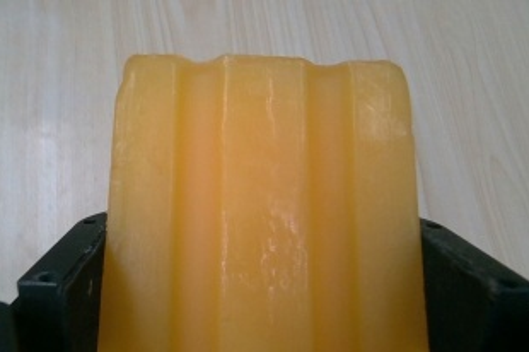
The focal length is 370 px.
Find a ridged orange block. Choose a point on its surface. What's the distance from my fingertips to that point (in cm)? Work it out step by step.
Where the fingertips would meet: pixel (247, 226), depth ≈ 11.2 cm
Ridged orange block: pixel (261, 308), depth ≈ 7.3 cm
Ahead = object depth − fingertip depth = 7.3 − 11.2 = -3.9 cm
Right of the fingertips ≈ 0.0 cm
Down from the fingertips ≈ 1.4 cm
Total distance = √(ahead² + right² + down²) = √((-3.9)² + 0.0² + 1.4²) = 4.1 cm
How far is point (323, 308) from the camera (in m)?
0.076
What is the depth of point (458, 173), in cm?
23.4
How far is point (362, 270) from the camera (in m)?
0.076
